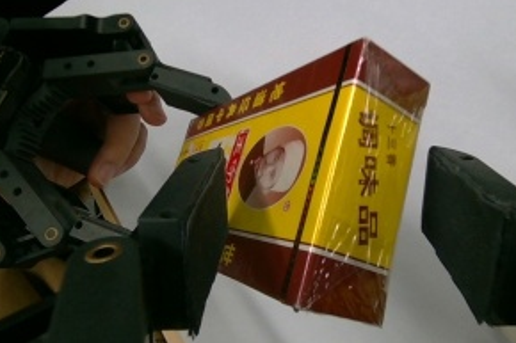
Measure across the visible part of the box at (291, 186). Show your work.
Actual span: about 6.5 cm
Edge pixels: (269, 296), (317, 59)
Span in the image = sqrt((317 - 269)^2 + (296 - 59)^2) = 242 px
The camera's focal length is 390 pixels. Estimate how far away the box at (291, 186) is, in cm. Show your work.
Depth = focal length * actual span / span in the image = 390 * 6.5 / 242 = 10.5 cm
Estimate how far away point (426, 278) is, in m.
0.247
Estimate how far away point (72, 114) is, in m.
0.206
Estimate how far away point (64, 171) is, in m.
0.207
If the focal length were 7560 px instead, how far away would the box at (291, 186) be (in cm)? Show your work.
Depth = focal length * actual span / span in the image = 7560 * 6.5 / 242 = 203.1 cm
